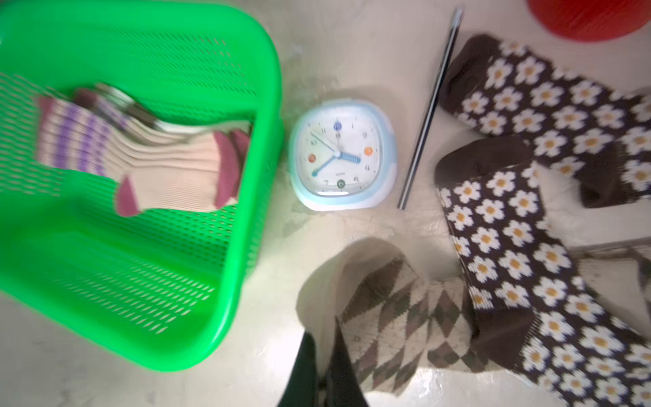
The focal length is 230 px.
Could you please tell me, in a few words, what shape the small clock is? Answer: A square with rounded corners
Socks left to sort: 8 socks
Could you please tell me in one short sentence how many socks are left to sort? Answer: There are 8 socks left to sort.
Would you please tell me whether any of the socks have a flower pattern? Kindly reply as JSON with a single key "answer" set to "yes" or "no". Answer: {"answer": "yes"}
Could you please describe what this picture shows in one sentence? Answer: A gripper is over a pale surface with patterned socks, a small clock, a thin dark stick and a green basket that has striped socks inside.
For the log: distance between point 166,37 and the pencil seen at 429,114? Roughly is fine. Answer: About 255mm.
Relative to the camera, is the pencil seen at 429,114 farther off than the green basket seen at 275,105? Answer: yes
